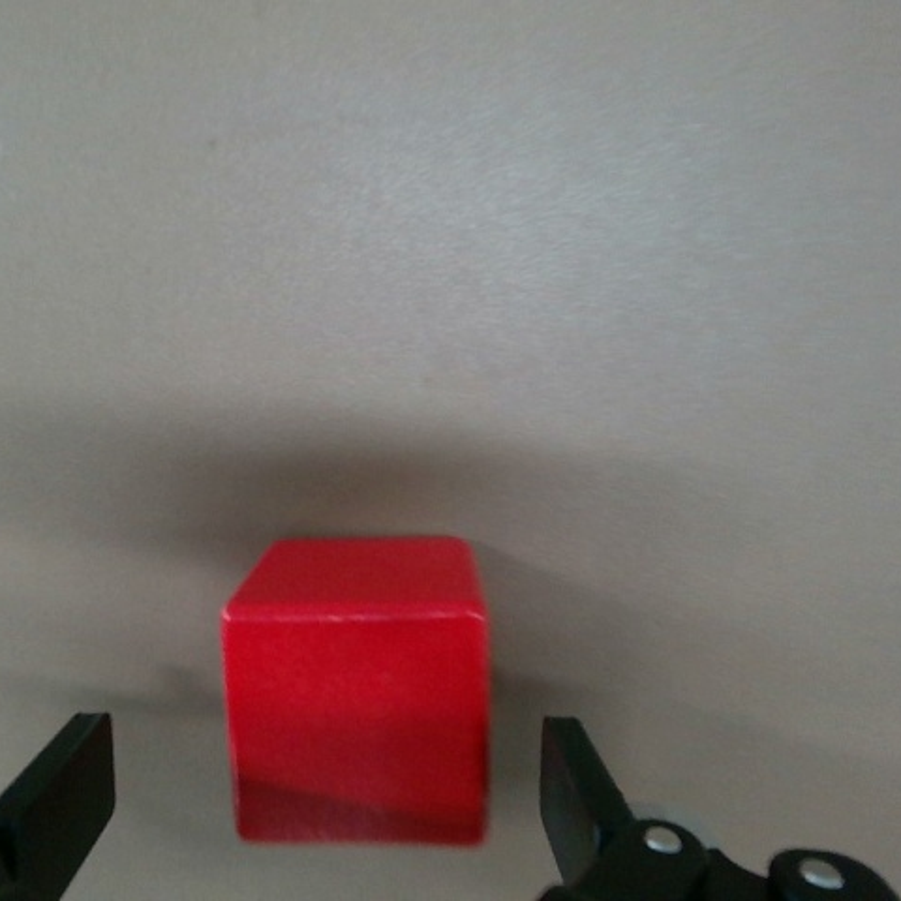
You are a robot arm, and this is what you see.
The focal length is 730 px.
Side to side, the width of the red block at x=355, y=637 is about 2 inches.
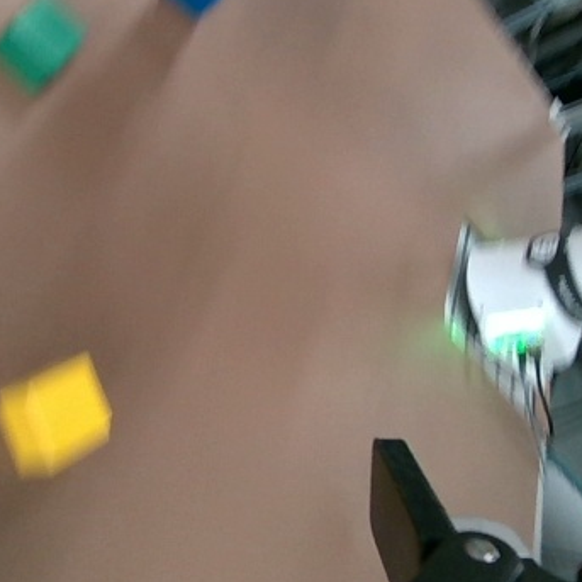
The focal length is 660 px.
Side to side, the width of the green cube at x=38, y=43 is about 3 inches.
